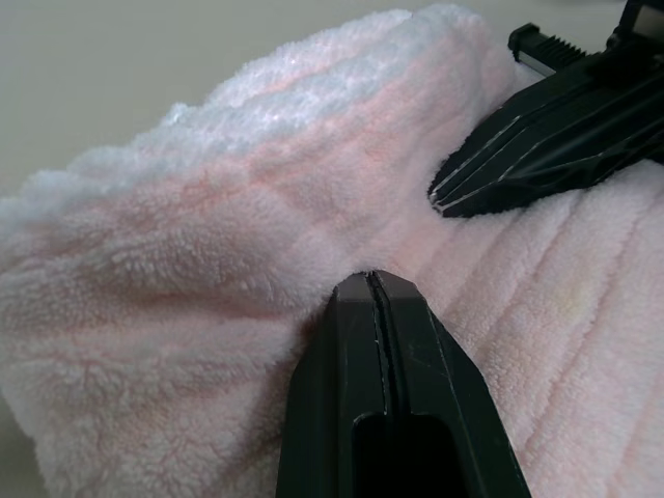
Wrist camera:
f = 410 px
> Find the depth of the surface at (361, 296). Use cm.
7.8 centimeters.
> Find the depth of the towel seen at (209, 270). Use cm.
6.7 centimeters.
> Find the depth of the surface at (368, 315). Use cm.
7.3 centimeters.
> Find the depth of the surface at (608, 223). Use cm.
10.5 centimeters.
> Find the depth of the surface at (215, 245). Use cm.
6.6 centimeters.
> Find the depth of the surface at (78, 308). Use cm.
6.3 centimeters.
